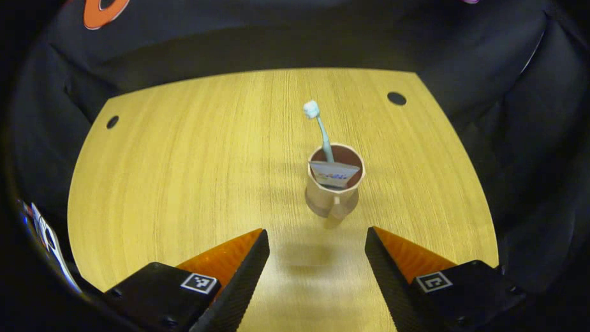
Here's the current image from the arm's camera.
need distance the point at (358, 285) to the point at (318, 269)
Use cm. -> Around 6.0 centimeters, point to point.
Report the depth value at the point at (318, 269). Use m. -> It's 0.238 meters away.
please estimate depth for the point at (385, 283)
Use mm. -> Maybe 101 millimeters.
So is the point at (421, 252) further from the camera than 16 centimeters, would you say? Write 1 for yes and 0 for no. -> 0
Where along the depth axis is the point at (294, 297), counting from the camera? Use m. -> Roughly 0.217 meters.
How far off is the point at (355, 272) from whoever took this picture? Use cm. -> Depth: 23.1 centimeters.
